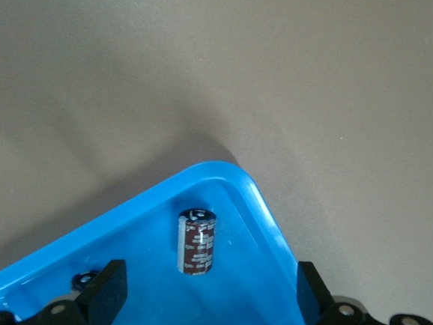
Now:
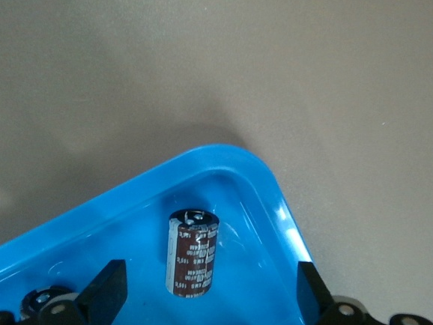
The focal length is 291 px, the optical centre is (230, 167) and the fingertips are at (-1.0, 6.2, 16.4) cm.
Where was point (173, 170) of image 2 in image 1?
[180, 181]
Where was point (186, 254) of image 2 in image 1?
[192, 242]
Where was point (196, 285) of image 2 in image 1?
[200, 265]
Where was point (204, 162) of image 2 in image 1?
[202, 174]
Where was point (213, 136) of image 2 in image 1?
[207, 153]
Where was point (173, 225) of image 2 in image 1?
[181, 221]
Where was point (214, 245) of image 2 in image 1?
[213, 235]
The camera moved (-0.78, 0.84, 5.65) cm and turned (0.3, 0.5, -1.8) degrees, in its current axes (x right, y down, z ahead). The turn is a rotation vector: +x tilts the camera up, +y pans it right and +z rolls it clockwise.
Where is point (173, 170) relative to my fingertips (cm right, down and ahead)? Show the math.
Same point in image 1: (180, 181)
Lens distortion: small
Corrected for the turn = (180, 181) rotated by (-0.3, -0.5, 1.8) degrees = (177, 181)
Parallax in y = 181 - 170 = 11 px
Pixels from centre = 181 - 167 = 14 px
Depth = (focal length × move down - pixels from centre × move ahead) / parallax = (291 × 0.84 - 14 × 5.65) / 11 = (244.44 - 79.1) / 11 = 165.34 / 11 = 15.0 cm
Right of the camera = (x - centre x) × depth / focal length = (173 - 230) × 15.0 / 291 = -2.9 cm
Down from the camera = (y - centre y) × depth / focal length = (170 - 167) × 15.0 / 291 = 0.2 cm
Offset = (right, down, depth) - fingertips = (-2.9, 0.2, 15.0) - (-1.0, 6.2, 16.4) = (-1.9, -6.0, -1.4) cm
Is that point where the fingertips would close? no
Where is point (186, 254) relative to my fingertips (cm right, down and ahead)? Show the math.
Same point in image 1: (192, 242)
Lens distortion: small, but the point shifts too little to triangulate reliably
Depth by eye ≈ 16.3 cm
Right of the camera = (x - centre x) × depth / focal length = (186 - 230) × 16.3 / 291 = -2.5 cm
Down from the camera = (y - centre y) × depth / focal length = (254 - 167) × 16.3 / 291 = 4.9 cm
Offset = (right, down, depth) - fingertips = (-2.5, 4.9, 16.3) - (-1.0, 6.2, 16.4) = (-1.5, -1.3, -0.1) cm
Is that point where the fingertips would close? maybe
